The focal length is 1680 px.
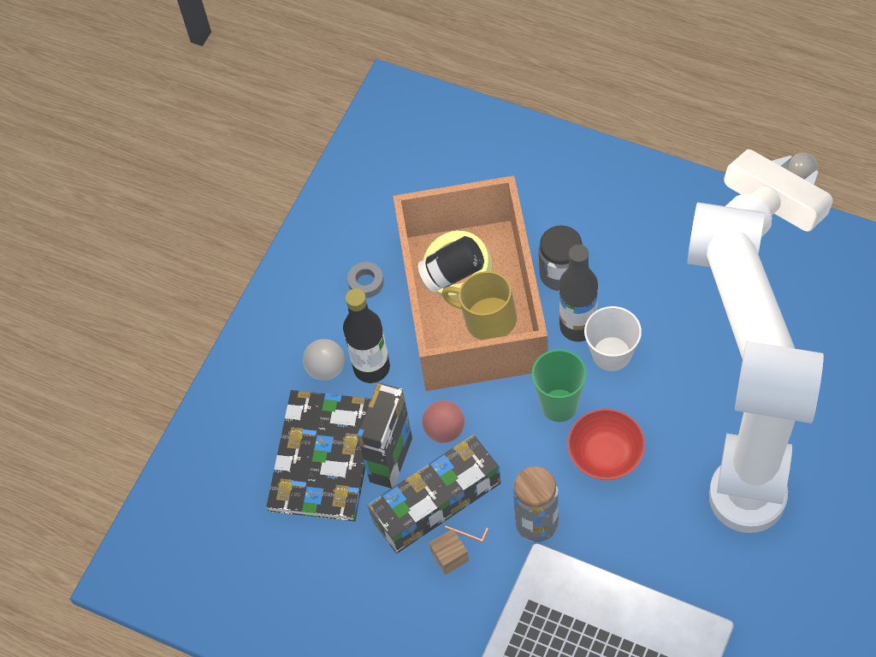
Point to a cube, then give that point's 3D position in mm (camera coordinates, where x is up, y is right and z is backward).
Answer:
(449, 552), at (-335, 17, -2511)

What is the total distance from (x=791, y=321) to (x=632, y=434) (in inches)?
13.08

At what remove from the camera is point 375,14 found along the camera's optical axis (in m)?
3.876

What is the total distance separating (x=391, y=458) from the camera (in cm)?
253.9

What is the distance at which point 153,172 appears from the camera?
3712 mm

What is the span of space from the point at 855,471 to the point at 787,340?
0.523 m

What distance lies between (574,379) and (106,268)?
1365mm

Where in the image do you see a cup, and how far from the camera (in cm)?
[559,383], 265.4 cm

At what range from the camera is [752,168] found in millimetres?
2466

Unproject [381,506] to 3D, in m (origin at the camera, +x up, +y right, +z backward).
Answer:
(-0.269, -0.086, -2.527)

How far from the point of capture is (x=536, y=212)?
2.832 metres

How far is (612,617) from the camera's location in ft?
8.131

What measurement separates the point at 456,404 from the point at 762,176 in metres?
0.604

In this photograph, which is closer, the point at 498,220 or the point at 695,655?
the point at 695,655

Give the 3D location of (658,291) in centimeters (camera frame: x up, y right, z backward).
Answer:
(6.1, 36.1, -274.4)

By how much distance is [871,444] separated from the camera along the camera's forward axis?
8.503 ft

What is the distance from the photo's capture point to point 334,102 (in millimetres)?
3768

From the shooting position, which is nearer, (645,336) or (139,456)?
(645,336)

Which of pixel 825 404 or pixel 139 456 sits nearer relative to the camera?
pixel 825 404
